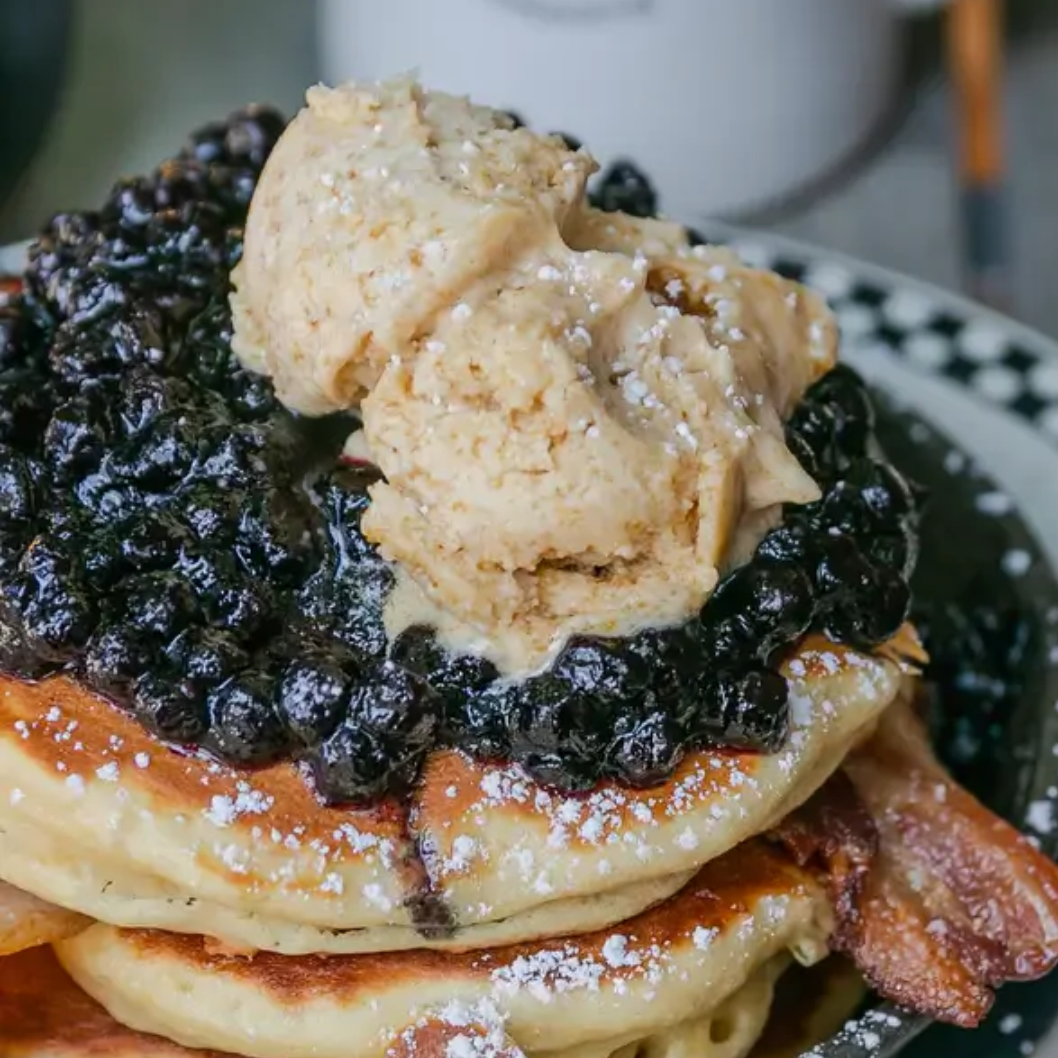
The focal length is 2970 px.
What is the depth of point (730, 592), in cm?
38.9
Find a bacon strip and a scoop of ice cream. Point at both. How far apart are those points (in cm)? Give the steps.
Bacon strip: pixel (930, 882), depth: about 40.8 cm
Scoop of ice cream: pixel (521, 372), depth: about 37.1 cm
Offset across the image: about 8.7 cm
Depth offset = 40.8 - 37.1 = 3.7 cm
Straight-line distance = sqrt(offset across the image^2 + depth offset^2) = sqrt(8.7^2 + 3.7^2) = 9.5 cm
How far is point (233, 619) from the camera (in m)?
0.377
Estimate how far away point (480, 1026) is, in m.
0.377
